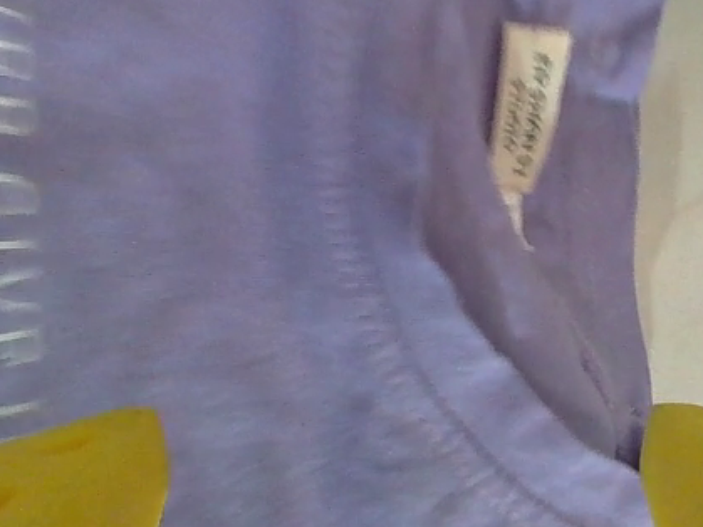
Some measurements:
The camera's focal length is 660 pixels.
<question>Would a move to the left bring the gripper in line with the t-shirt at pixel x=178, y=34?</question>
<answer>yes</answer>
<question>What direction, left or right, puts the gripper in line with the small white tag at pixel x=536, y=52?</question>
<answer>It's right for the small white tag at pixel x=536, y=52.</answer>
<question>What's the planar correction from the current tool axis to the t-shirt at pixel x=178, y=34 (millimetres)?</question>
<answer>In the gripper's own frame, pointing the fingers straight at the t-shirt at pixel x=178, y=34 calls for a shift of 42 millimetres to the left and 45 millimetres up.</answer>
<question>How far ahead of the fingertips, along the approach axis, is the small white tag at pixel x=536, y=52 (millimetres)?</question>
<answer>82 millimetres from the fingertips.</answer>
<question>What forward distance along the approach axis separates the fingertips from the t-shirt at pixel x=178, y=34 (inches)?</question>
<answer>2.1 inches more.</answer>
